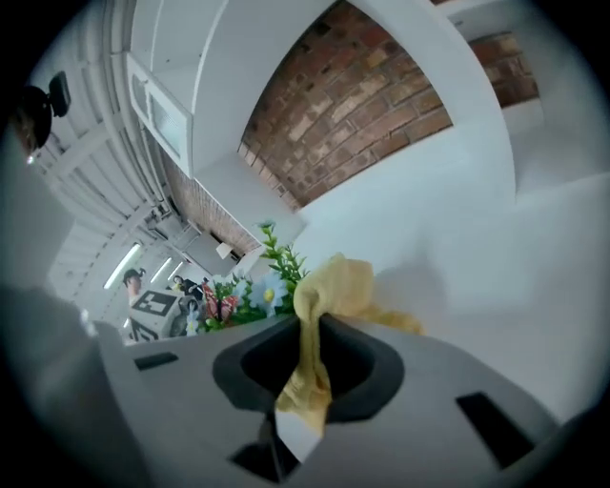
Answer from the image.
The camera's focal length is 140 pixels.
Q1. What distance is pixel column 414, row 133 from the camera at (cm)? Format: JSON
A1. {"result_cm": 30.3}

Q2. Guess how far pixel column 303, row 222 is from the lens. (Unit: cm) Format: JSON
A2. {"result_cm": 74.4}

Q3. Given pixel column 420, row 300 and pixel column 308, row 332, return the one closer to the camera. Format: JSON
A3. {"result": "pixel column 308, row 332"}

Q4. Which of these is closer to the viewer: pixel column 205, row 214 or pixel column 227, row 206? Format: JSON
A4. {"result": "pixel column 227, row 206"}

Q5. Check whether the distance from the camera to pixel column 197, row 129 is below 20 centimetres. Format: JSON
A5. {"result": false}

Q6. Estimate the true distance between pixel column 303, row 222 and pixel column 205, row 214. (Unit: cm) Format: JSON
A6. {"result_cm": 179.2}

